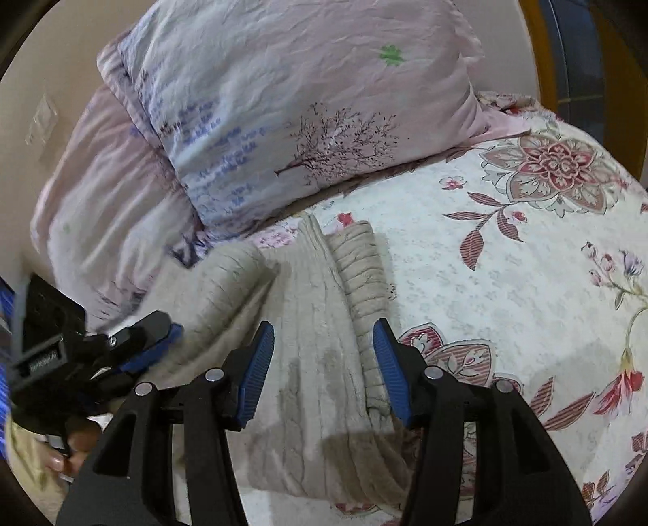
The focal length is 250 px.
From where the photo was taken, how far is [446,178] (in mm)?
226

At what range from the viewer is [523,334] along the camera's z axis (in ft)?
0.37

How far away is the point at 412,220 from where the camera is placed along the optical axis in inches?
8.38

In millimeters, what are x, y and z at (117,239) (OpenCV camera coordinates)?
(-312, -37, 287)

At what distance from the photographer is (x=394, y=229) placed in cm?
21.6

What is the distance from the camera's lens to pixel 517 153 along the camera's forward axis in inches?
7.89

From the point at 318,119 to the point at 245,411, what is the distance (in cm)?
24.6

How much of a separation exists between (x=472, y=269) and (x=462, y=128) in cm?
18.2

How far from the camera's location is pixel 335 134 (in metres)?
0.23

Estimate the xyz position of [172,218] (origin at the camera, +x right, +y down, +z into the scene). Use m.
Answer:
(-0.212, -0.064, 0.306)

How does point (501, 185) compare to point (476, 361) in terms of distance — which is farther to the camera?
point (501, 185)

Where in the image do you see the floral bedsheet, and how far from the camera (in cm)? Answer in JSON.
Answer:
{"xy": [506, 283], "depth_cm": 13.9}

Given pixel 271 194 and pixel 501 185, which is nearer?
pixel 501 185

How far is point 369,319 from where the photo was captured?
6.06 inches

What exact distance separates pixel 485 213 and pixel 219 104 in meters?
0.28

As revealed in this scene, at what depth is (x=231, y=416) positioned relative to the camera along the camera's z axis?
6.1 cm

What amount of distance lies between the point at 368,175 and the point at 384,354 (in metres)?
0.24

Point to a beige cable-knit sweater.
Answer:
(316, 323)
